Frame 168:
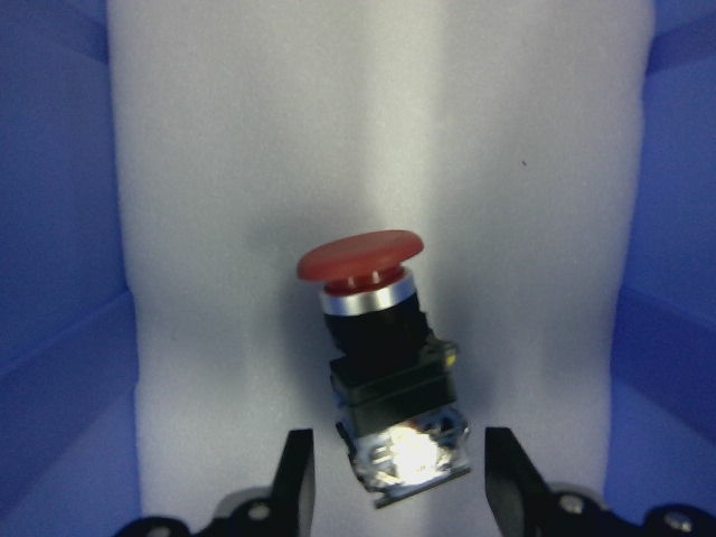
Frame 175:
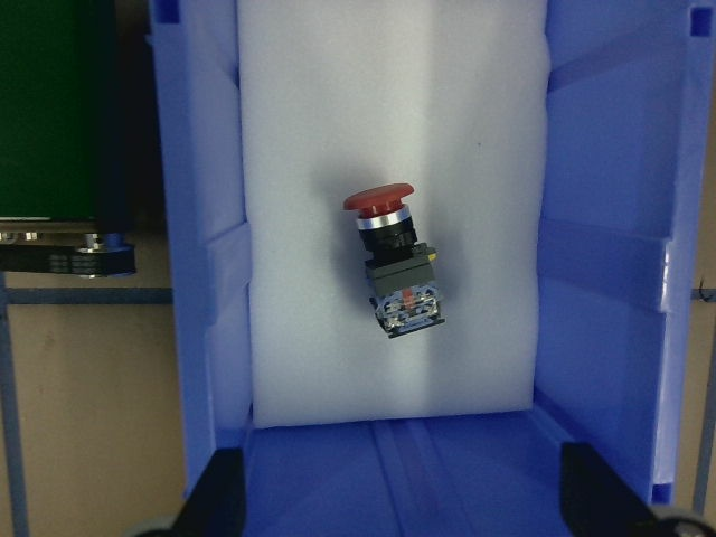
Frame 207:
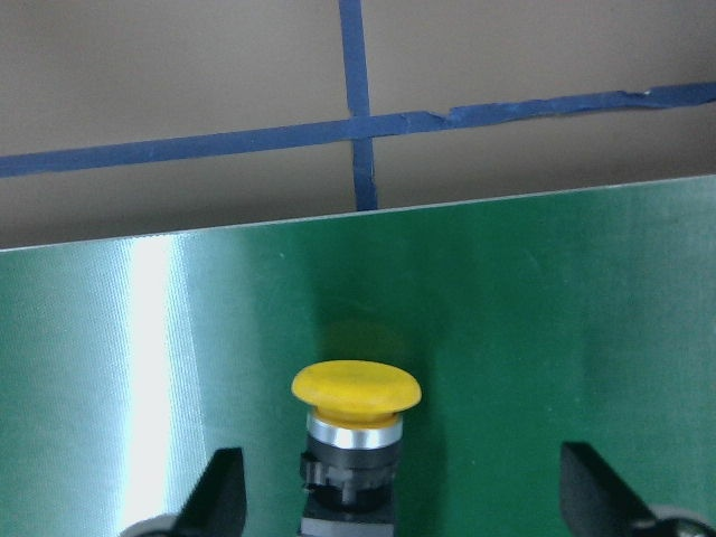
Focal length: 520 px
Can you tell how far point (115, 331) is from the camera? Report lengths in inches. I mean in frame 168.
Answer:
6.4
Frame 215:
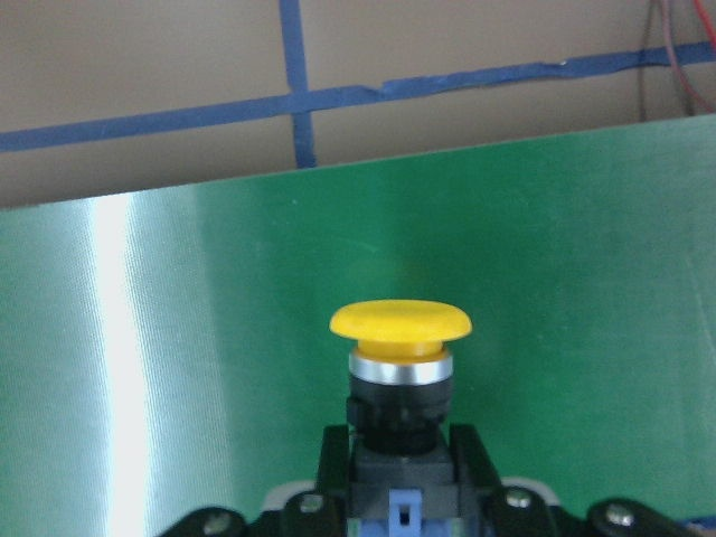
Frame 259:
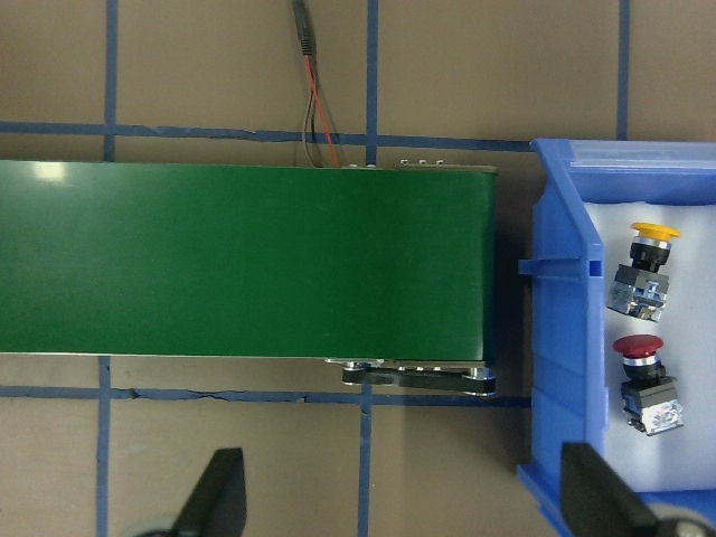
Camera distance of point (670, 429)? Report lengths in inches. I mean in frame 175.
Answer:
8.6
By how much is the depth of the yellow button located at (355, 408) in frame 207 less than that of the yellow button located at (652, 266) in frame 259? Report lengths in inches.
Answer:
10.7
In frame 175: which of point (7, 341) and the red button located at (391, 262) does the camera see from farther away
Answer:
point (7, 341)
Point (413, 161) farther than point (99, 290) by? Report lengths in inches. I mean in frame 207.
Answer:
2.4
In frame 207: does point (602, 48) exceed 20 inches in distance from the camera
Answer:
no
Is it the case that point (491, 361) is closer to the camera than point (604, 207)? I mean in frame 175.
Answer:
no
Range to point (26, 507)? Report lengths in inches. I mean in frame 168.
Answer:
4.7
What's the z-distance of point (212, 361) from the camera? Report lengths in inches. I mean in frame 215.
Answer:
7.9
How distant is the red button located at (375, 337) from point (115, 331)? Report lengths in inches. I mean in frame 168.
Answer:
3.2
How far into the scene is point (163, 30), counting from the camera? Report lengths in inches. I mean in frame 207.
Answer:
9.6
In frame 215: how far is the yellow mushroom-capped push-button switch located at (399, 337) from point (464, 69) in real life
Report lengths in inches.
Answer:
6.7
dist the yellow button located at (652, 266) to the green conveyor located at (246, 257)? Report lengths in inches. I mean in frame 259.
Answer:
13.0
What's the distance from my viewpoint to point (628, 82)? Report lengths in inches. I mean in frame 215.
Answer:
10.1
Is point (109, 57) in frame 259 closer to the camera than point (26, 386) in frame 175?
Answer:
no
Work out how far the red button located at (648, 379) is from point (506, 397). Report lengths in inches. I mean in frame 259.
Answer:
4.7
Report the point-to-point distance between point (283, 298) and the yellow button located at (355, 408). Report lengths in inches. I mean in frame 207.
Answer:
1.8
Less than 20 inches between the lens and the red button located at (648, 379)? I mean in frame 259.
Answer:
yes
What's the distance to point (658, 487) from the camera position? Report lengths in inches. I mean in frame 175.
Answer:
8.7
